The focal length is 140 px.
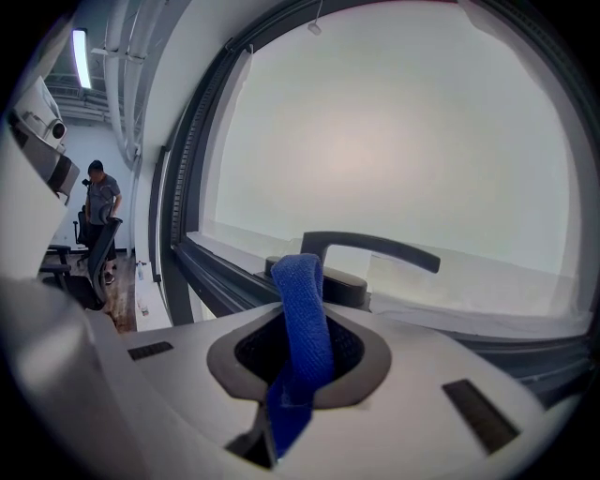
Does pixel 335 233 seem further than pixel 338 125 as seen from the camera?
No

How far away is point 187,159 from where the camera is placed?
301 millimetres

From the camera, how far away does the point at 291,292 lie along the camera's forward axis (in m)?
0.08

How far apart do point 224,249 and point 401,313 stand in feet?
0.94

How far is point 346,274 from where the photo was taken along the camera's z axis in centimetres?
13.4

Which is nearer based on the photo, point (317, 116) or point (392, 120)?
point (392, 120)

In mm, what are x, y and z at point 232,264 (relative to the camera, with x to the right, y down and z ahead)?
(-100, 41, 187)

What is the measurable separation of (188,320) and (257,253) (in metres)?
0.46

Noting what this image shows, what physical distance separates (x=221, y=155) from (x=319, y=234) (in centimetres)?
35.9

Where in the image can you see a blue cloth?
(302, 323)

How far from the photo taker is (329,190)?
0.16m

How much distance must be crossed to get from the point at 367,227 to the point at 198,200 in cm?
43.2

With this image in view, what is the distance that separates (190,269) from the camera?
21.7 centimetres

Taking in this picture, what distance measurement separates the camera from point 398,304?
4.41 inches

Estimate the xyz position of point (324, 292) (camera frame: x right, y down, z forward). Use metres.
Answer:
(0.021, 0.052, 0.124)

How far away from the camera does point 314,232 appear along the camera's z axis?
5.44 inches

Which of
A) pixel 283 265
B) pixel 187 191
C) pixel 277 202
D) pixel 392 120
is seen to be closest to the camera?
pixel 283 265

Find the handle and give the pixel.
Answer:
(371, 243)

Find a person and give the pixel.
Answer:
[98, 202]

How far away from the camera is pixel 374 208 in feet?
0.44
